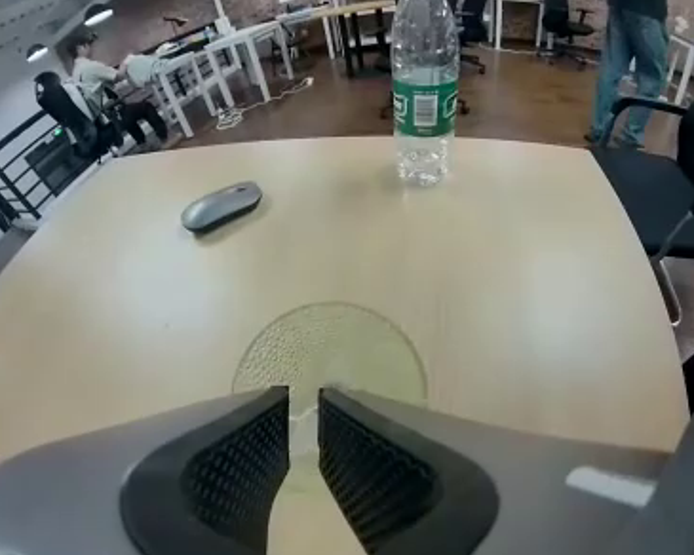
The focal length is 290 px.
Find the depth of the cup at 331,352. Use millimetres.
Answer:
Roughly 213 mm from the viewpoint.
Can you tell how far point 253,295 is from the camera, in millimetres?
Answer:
253 mm or so.
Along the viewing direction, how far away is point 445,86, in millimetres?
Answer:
I'd estimate 240 mm.
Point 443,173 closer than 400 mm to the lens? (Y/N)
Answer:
Y
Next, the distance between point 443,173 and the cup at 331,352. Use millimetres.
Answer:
~241 mm
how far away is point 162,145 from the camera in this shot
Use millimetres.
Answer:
I'd say 2357 mm.
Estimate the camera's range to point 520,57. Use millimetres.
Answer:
That's 2949 mm.
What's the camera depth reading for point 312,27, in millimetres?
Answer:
Around 3359 mm.
